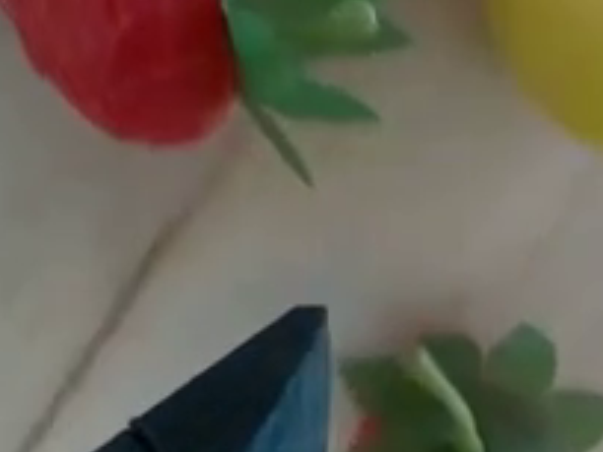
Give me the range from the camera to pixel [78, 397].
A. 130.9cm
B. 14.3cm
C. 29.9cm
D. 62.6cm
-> B
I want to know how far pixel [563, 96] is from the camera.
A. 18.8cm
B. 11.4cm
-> B
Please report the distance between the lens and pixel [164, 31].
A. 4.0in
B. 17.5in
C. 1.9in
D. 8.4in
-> A
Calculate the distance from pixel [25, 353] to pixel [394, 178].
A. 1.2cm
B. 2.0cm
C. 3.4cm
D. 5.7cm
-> D
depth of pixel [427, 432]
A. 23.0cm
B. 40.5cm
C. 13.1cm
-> C
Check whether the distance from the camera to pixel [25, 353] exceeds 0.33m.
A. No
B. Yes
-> A
